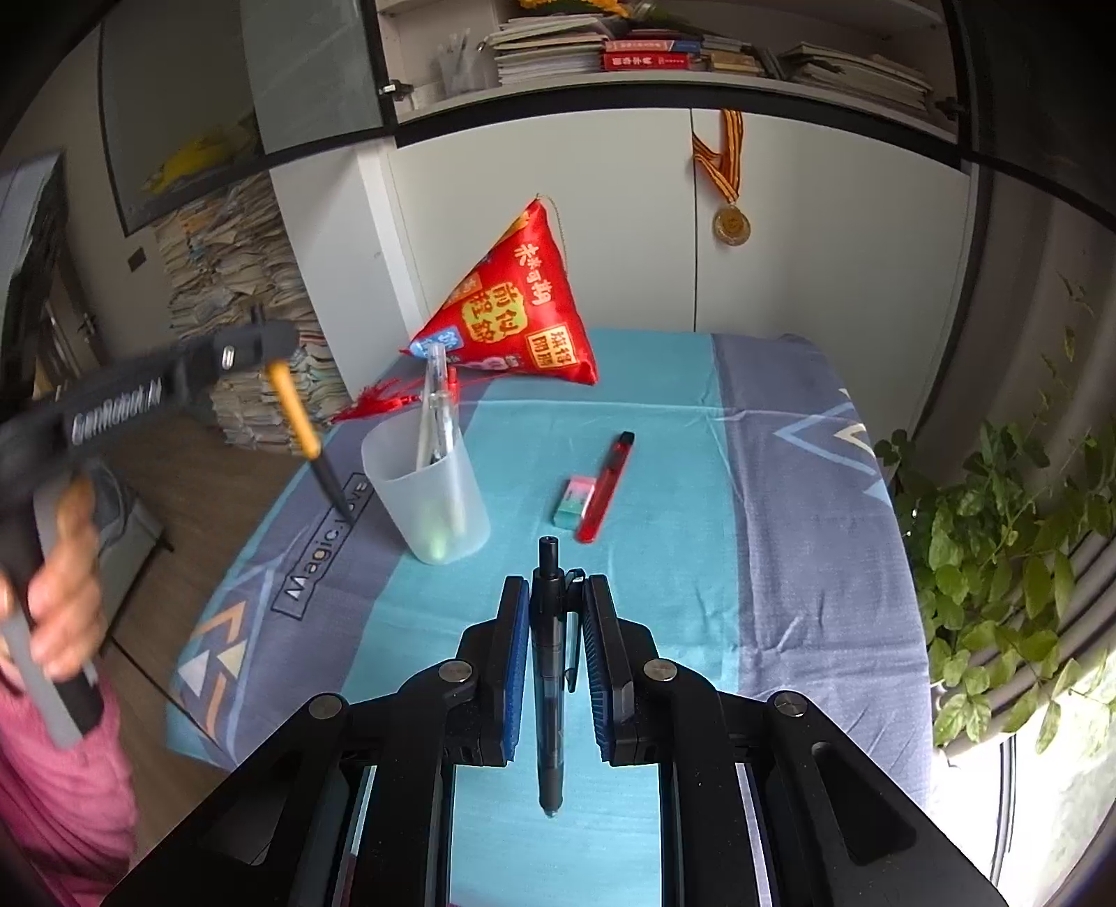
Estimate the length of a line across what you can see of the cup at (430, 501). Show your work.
Real size ≈ 11.3 cm
Endpoints: (398, 414), (453, 560)
Size in pixels = √((453 - 398)² + (560 - 414)²) = 156 px
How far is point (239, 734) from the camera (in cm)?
20.8
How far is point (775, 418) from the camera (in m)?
0.38
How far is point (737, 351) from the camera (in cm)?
46.9
